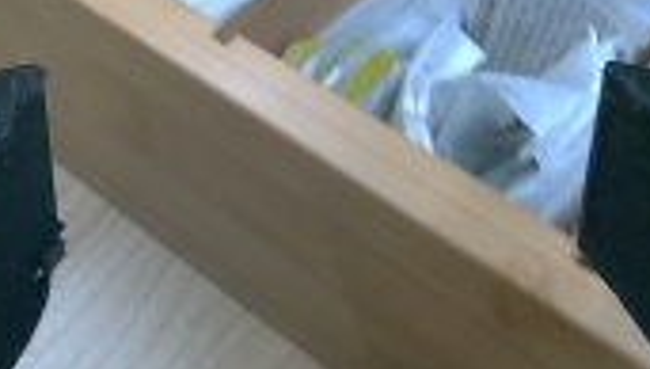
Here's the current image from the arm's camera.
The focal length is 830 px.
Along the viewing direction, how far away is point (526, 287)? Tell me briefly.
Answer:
It's about 12.1 cm away.
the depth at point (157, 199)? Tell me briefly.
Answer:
The camera is 18.6 cm from point (157, 199).
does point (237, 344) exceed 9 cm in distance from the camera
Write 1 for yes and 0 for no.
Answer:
1
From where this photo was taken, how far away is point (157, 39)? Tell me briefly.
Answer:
Maybe 14.3 cm.
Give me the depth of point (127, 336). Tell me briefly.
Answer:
About 18.9 cm from the camera.
